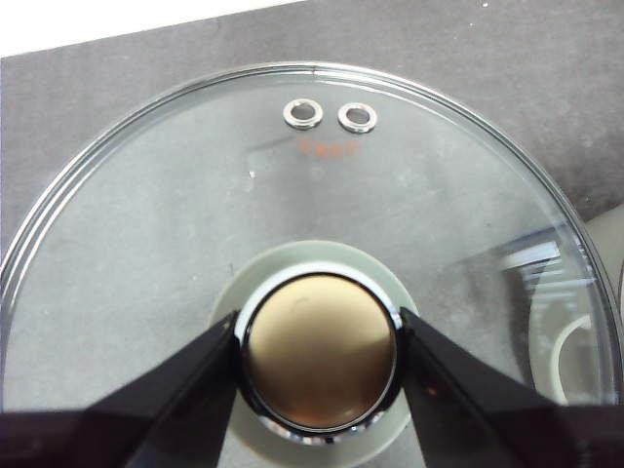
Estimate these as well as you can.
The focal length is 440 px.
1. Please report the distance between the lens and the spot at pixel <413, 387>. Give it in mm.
Roughly 110 millimeters.
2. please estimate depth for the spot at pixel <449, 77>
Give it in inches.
Somewhere near 18.3 inches.
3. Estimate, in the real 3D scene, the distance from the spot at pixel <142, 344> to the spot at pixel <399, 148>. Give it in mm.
Best guess: 303 millimeters.
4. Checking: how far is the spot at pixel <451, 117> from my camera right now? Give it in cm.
I'd say 19.4 centimeters.
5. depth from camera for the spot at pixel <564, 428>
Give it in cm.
Maybe 5.4 centimeters.
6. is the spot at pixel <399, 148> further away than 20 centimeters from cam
Yes
